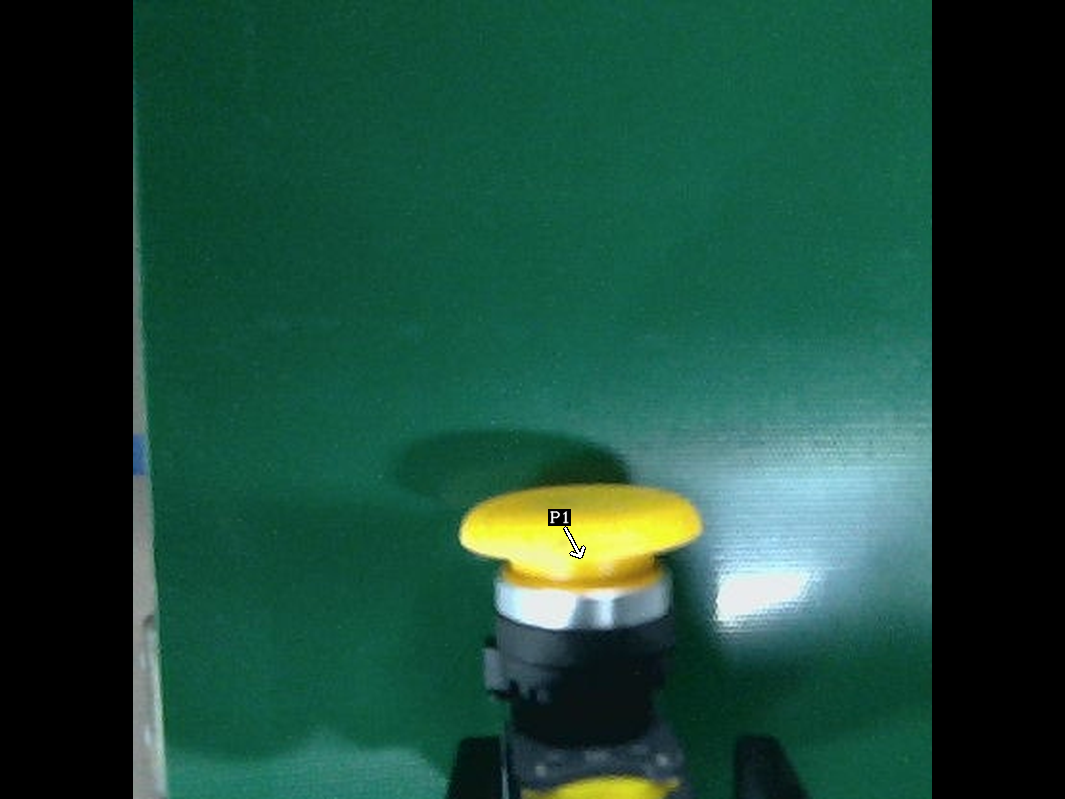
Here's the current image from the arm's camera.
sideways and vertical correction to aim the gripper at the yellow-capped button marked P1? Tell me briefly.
The offset is 0.009 m left and 0.045 m up.
